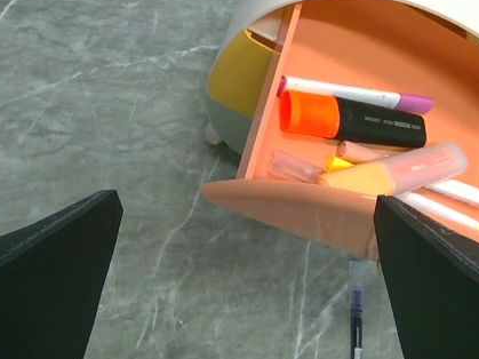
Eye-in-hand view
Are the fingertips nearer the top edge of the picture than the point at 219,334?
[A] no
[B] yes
B
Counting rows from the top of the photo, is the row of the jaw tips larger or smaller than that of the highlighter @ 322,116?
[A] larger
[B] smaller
A
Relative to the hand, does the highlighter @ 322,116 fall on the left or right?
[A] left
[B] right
B
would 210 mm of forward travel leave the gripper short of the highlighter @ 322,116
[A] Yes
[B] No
B
